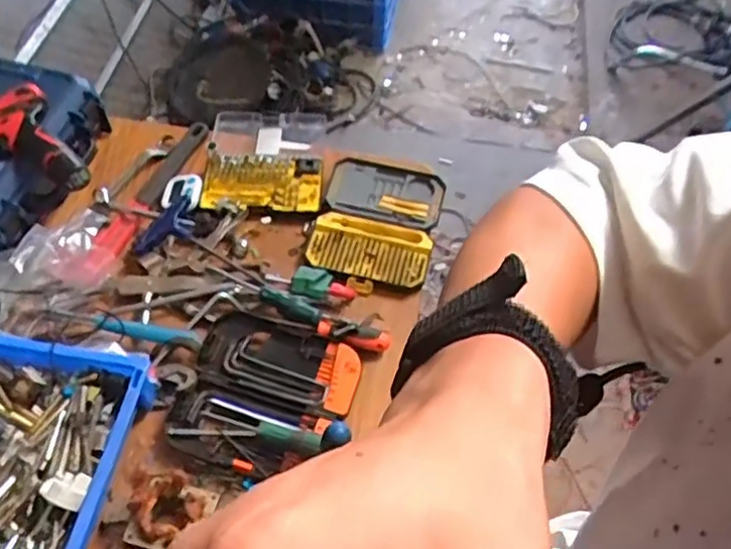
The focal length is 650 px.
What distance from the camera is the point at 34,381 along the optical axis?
0.788 metres

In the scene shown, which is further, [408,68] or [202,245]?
[408,68]

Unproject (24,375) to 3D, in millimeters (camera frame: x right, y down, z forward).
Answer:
(-407, 121, 786)

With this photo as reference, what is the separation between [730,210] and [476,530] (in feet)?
0.689

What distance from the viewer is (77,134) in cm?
106.4

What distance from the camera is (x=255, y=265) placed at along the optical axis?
39.29 inches

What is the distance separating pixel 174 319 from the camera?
0.944 meters

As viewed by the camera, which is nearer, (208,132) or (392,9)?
(208,132)

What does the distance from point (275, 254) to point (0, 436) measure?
45.6 cm

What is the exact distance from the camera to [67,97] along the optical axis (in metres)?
1.056

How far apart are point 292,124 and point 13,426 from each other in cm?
69.7

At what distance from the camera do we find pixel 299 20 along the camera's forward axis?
259.4 centimetres

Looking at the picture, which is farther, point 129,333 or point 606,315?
point 129,333

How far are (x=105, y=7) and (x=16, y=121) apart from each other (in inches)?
56.05

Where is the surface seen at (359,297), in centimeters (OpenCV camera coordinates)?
(-0.9, 3.4, 98.4)

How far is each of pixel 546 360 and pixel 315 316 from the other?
0.739 metres

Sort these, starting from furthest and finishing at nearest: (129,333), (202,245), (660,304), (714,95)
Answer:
1. (714,95)
2. (202,245)
3. (129,333)
4. (660,304)

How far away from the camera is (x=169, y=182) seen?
1.087 m

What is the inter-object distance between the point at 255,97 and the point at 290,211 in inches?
64.15

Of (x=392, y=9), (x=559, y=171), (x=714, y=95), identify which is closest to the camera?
(x=559, y=171)

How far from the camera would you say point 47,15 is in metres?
1.949

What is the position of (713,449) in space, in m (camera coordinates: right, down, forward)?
(0.171, 0.086, 0.318)

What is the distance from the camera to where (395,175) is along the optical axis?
111.2cm
